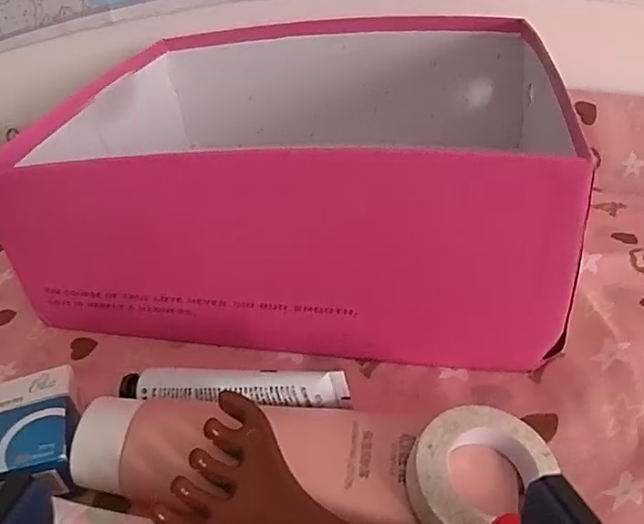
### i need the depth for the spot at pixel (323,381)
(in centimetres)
21.1 cm

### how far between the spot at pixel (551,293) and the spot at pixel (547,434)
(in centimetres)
5.7 cm

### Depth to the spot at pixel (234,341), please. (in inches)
10.8 in

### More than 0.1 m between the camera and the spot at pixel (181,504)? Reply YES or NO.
YES

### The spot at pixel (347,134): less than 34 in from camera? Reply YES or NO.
YES

